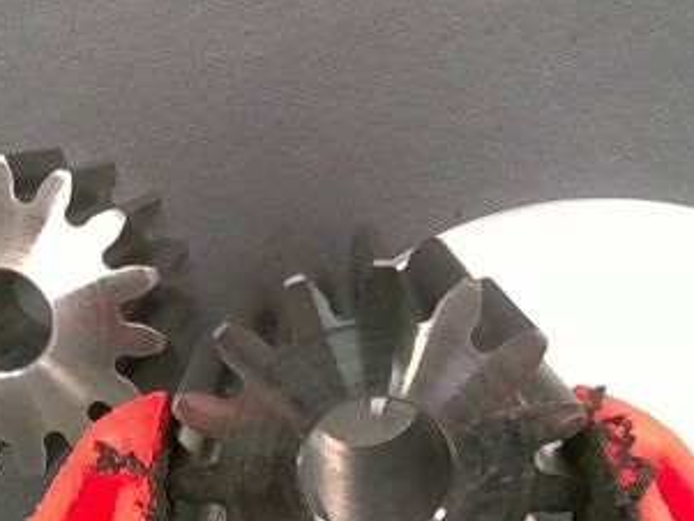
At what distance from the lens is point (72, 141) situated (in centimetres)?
15.7

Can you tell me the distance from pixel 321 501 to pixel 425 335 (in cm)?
2.0

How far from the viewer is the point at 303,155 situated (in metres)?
0.158

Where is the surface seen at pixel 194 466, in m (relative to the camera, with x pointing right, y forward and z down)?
(-0.015, 0.088, 0.020)

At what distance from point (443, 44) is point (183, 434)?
0.092 m

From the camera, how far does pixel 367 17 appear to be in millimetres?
154

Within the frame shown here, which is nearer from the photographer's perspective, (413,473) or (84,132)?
(413,473)

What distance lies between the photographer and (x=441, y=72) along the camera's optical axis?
0.156 m

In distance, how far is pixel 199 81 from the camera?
0.156 m

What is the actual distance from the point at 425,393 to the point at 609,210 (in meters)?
0.081

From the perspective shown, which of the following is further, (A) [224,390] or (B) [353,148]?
(B) [353,148]

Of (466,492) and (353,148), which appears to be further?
(353,148)

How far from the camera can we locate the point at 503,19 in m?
0.155

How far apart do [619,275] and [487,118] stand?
0.115 ft

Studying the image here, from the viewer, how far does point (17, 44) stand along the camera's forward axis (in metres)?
0.153

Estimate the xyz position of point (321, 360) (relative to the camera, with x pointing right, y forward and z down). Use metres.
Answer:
(-0.003, 0.085, 0.009)

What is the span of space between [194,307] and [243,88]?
4.1cm

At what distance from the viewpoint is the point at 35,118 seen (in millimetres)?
156

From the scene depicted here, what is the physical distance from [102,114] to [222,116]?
0.071 feet

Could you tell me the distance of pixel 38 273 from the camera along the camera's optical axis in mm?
132

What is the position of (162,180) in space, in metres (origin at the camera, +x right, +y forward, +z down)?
(-0.034, 0.159, -0.015)
